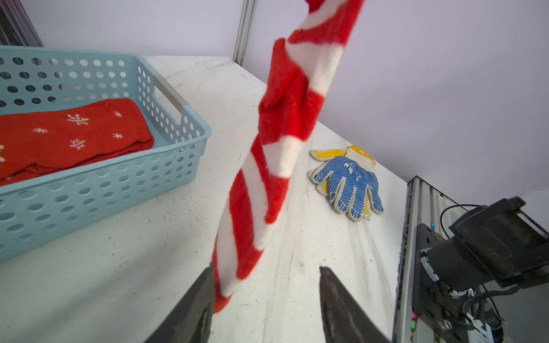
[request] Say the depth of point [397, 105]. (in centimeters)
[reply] Approx. 53.2 cm.
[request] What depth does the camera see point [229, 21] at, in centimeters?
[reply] Approx. 65.5 cm.
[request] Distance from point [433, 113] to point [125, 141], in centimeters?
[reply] Approx. 66.9 cm.
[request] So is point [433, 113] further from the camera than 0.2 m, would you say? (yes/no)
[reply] Yes.
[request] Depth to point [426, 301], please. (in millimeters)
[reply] Approx. 274 mm.
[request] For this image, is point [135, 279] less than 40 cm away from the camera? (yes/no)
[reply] Yes.
